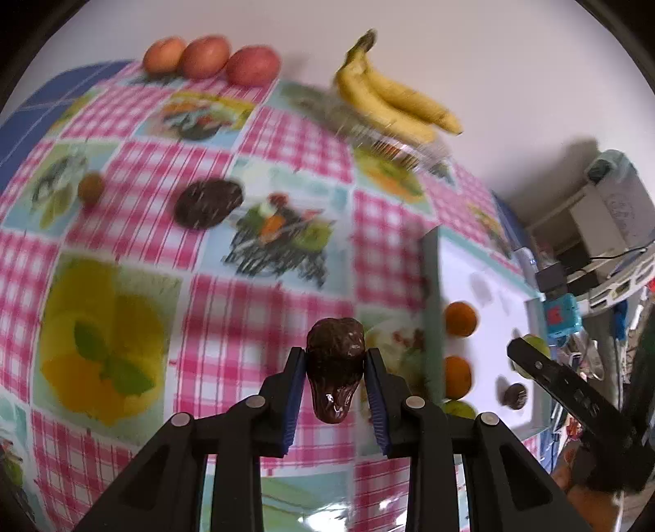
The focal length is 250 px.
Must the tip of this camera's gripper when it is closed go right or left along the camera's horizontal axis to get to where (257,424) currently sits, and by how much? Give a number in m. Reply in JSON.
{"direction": "left", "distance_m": 0.022}

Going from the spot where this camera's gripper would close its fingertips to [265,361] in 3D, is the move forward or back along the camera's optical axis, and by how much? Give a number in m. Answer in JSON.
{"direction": "forward", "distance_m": 0.022}

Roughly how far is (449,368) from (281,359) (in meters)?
0.132

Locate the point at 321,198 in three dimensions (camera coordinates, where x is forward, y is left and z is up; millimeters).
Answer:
(223, 9, 83)

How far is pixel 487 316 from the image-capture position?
27.1cm

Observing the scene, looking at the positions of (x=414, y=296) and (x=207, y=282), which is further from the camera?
(x=414, y=296)

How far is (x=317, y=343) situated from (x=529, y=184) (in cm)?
69.7

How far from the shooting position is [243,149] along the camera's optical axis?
20.4 centimetres

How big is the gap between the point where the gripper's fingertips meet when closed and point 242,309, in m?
0.067

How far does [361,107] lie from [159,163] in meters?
0.221

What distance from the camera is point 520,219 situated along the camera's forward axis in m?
0.579

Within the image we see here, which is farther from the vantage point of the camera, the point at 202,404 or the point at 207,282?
the point at 207,282

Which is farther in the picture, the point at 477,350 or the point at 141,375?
the point at 477,350

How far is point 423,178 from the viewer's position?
1.103ft

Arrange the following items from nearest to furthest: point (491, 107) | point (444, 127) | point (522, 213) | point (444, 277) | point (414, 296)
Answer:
point (414, 296) < point (444, 277) < point (444, 127) < point (491, 107) < point (522, 213)

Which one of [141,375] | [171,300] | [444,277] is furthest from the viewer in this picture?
[444,277]

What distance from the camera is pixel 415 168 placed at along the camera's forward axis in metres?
0.332

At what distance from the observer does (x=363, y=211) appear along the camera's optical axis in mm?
239

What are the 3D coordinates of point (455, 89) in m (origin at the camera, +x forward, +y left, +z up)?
(0.306, -0.224, 0.359)

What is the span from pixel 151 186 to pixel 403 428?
0.750 ft

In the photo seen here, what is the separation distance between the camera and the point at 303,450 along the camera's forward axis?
13.8cm

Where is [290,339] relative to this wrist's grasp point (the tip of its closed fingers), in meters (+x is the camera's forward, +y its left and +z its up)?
(0.034, 0.028, 0.000)

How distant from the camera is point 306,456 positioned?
0.450 ft

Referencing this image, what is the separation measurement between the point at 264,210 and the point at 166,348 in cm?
12.9

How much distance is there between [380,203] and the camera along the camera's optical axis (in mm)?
253

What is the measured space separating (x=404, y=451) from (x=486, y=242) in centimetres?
37.6

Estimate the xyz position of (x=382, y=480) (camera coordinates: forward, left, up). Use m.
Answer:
(0.149, -0.039, -0.149)
